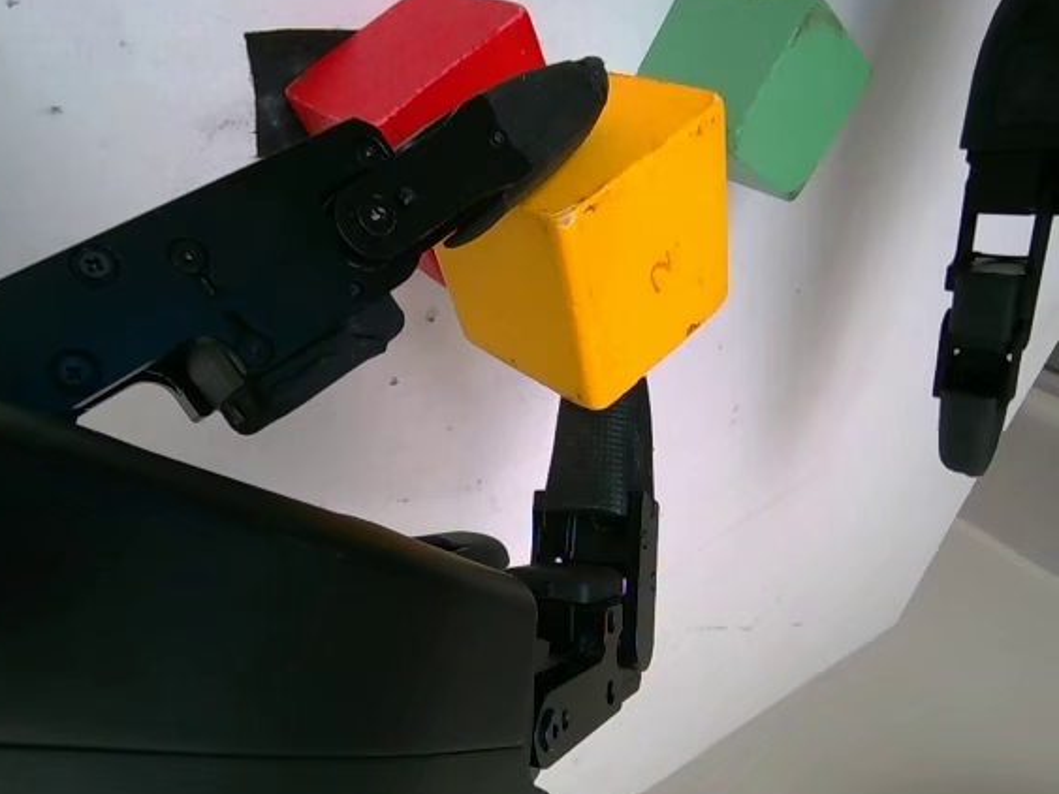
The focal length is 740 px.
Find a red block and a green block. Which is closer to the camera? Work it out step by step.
Red block: pixel (439, 47), depth ≈ 16.4 cm
Green block: pixel (772, 51), depth ≈ 21.2 cm
Compare the depths: 16.4 < 21.2
Closer: red block
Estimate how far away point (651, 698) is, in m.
0.556
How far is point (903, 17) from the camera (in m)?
0.313
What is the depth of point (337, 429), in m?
0.255
